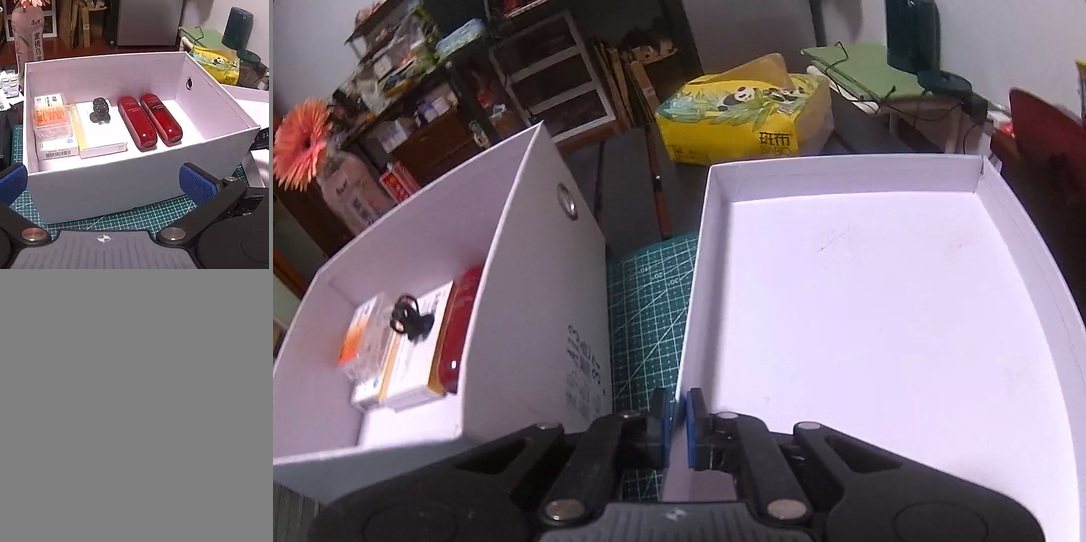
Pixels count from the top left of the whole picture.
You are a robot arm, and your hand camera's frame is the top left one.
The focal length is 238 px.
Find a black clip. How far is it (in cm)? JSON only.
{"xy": [100, 110], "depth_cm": 36.9}
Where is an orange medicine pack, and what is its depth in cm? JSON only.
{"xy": [52, 123], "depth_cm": 33.2}
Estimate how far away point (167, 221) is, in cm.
27.2
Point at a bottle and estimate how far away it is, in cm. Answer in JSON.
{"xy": [30, 31], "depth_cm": 39.4}
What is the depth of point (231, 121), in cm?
31.0
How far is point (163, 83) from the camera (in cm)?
43.9
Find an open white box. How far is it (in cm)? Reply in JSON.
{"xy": [137, 174], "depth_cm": 23.1}
